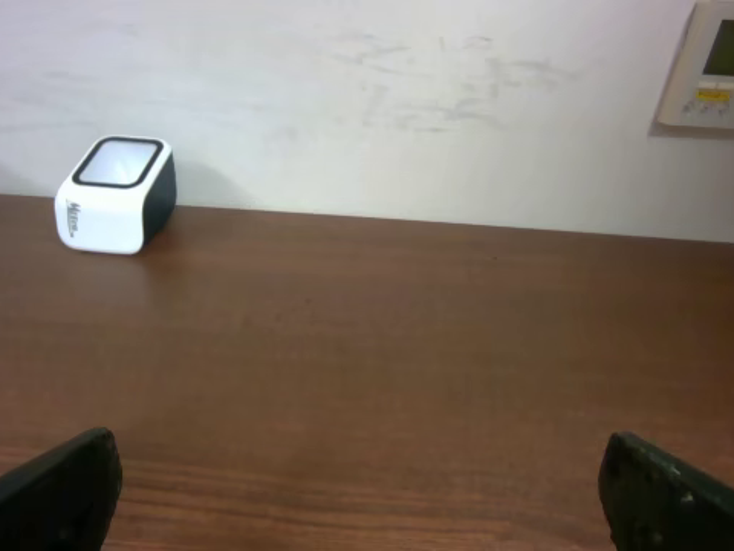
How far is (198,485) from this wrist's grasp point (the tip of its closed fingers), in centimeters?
22.2

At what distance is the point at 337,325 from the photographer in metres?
0.42

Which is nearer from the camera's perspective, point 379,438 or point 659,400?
point 379,438

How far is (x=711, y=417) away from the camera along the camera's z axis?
361 mm

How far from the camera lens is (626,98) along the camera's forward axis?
0.57 m

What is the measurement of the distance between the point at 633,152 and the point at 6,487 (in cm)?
67.0

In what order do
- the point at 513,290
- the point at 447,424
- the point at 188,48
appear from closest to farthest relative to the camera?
the point at 447,424
the point at 513,290
the point at 188,48

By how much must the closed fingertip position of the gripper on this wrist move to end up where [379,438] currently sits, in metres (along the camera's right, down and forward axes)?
(0.010, 0.070, 0.225)

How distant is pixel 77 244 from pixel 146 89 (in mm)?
198

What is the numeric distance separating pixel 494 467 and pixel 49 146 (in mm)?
614

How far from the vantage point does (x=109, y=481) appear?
9.1 centimetres

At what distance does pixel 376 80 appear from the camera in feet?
1.83

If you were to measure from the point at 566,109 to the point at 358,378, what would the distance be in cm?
41.2

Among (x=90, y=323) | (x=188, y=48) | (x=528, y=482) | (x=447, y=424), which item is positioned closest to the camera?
(x=528, y=482)

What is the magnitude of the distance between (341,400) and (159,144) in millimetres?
376

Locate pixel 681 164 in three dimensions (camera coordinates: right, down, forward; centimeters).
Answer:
(38.1, -13.5, 60.4)

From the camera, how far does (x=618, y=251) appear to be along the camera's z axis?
1.976 ft

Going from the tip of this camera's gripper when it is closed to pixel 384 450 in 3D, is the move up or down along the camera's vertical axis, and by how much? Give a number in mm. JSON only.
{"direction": "down", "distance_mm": 75}

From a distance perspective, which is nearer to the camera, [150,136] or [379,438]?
[379,438]

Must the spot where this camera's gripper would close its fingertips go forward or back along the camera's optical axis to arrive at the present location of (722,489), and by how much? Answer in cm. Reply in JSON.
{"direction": "back", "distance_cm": 2.4}

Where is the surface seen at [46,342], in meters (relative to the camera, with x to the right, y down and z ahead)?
(-0.249, 0.052, 0.378)

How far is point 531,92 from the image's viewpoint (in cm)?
56.3

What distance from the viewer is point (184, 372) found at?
0.36m

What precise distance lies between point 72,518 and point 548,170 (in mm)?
616

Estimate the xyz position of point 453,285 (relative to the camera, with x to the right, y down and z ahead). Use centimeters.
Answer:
(8.7, 1.0, 50.1)

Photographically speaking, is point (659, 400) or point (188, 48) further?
point (188, 48)

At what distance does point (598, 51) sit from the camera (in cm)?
54.1
